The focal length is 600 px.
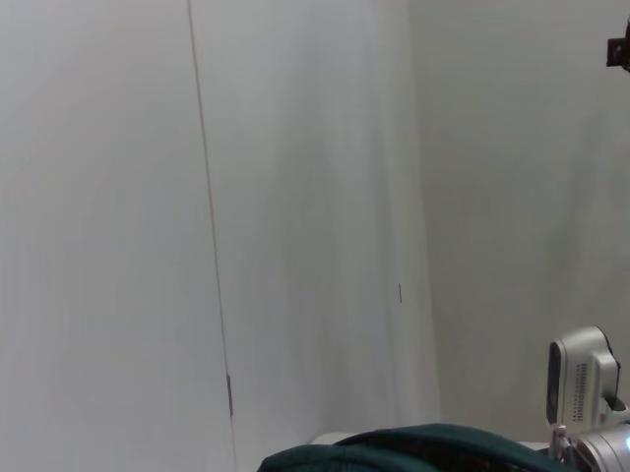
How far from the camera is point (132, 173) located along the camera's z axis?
19.97 inches

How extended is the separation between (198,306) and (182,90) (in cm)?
21.0

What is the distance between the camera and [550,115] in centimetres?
141.8

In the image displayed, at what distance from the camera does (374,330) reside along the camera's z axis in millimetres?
1105

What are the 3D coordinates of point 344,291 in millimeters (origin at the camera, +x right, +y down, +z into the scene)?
(57, 85, 965)

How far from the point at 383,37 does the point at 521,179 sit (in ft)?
1.583

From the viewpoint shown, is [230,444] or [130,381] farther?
[230,444]

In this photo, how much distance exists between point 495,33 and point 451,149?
29.3 centimetres

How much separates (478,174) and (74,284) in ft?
4.056

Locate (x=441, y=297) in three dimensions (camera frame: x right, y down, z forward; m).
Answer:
(0.347, 0.153, 1.567)

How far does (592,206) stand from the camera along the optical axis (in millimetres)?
1391

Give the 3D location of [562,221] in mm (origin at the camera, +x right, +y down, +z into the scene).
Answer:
(596, -40, 1418)

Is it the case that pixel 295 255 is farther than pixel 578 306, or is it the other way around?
pixel 578 306

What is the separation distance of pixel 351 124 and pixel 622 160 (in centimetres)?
70.2

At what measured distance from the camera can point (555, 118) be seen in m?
1.414

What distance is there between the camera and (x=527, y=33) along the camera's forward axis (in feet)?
4.706

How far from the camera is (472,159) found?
1.512 m

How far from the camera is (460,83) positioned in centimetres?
151.8

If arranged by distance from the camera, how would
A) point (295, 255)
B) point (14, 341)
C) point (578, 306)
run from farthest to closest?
point (578, 306) → point (295, 255) → point (14, 341)

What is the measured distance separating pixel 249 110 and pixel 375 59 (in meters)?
0.598

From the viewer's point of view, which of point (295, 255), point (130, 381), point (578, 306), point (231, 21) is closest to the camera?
point (130, 381)

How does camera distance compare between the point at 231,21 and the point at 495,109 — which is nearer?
the point at 231,21

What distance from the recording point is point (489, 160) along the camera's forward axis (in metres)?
1.489
